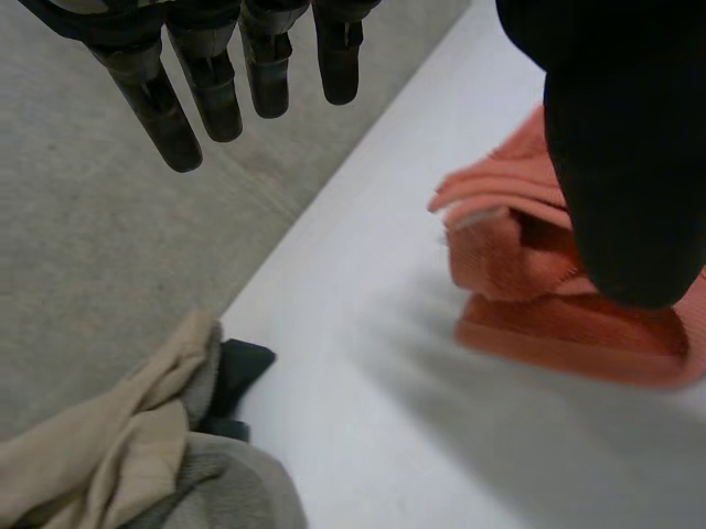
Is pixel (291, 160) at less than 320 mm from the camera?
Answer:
No
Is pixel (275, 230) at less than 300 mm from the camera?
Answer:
No
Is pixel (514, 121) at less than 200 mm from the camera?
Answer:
No
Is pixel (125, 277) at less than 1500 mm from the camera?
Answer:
Yes
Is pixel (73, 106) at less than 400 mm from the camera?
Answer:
No
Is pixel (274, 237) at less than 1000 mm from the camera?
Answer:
Yes
